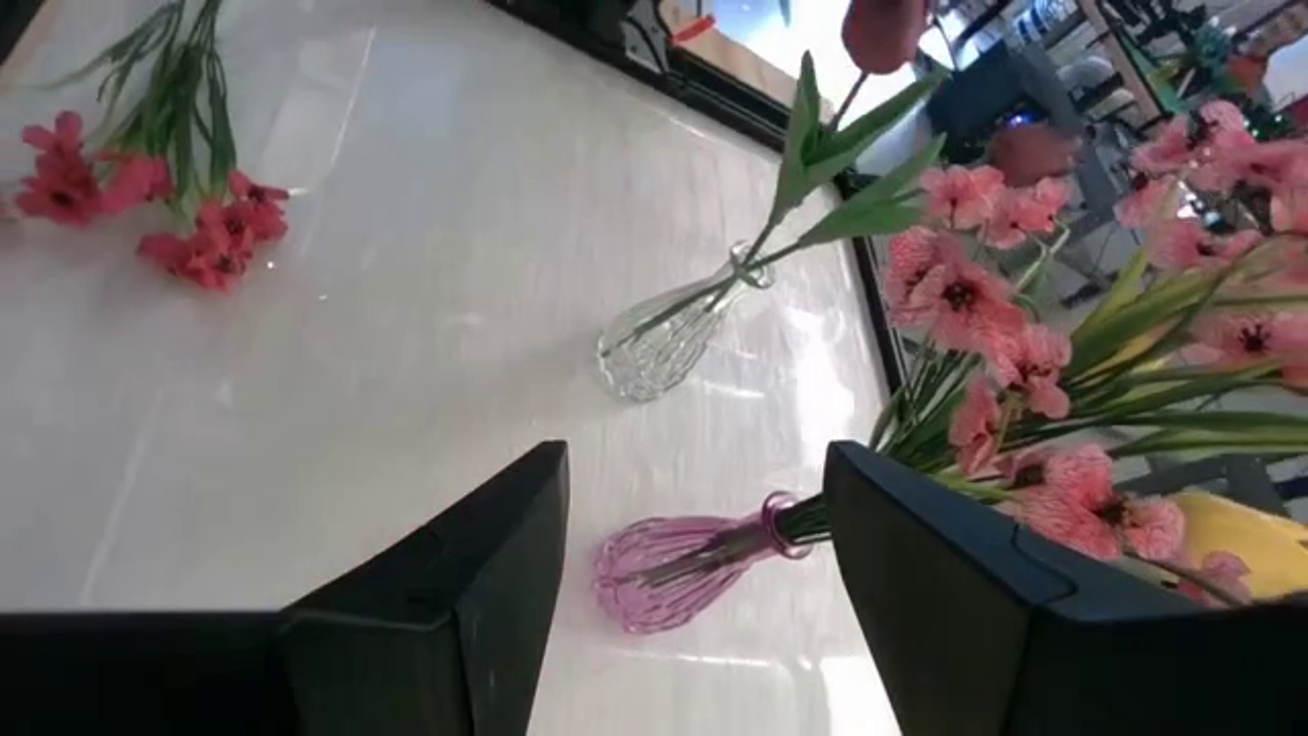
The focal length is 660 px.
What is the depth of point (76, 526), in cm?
30.6
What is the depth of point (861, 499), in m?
0.092
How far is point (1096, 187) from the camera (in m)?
3.327
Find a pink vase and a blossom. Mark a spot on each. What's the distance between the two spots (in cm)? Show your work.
Pink vase: at (669, 563), depth ≈ 39.3 cm
Blossom: at (961, 187), depth ≈ 31.9 cm
Offset across the image ≈ 24.8 cm
Depth offset = 39.3 − 31.9 = 7.4 cm
Distance = √(offset across the image² + depth offset²) = √(24.8² + 7.4²) = 25.9 cm
